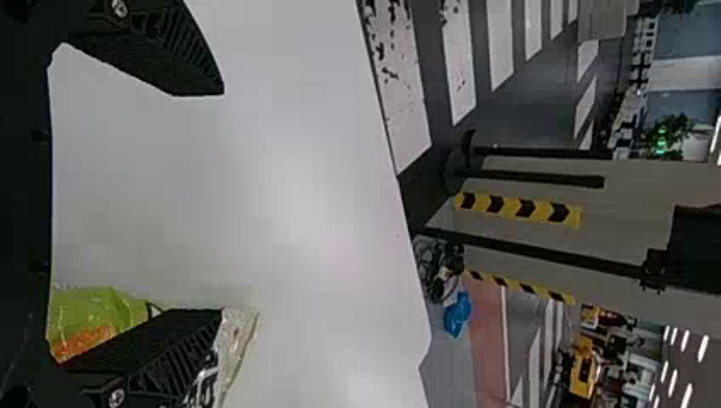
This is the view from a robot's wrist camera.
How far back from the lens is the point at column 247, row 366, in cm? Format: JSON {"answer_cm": 42}
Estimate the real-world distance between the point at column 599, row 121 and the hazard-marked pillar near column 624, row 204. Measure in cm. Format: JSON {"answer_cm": 727}
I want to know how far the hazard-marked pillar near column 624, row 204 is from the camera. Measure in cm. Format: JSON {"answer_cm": 209}
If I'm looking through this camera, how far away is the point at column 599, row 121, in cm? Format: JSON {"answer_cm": 805}
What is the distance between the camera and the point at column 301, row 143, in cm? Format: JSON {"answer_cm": 44}
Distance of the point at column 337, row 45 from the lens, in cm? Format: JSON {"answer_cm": 47}
